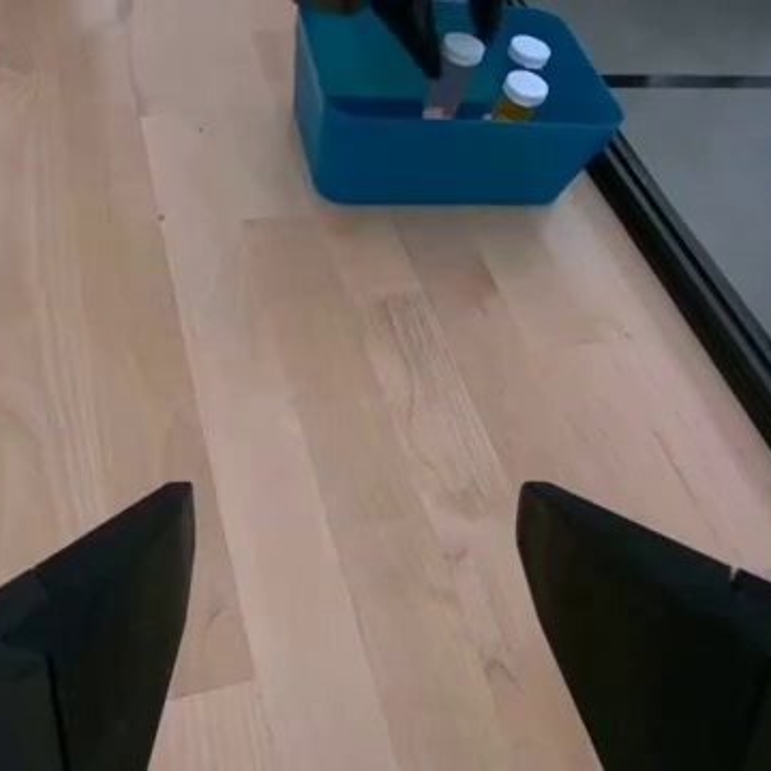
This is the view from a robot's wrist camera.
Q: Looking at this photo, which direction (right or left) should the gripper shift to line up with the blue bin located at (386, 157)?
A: right
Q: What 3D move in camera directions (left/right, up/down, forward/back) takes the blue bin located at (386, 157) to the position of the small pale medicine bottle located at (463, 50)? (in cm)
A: 5.2 cm right, 7.7 cm up, 3.0 cm forward
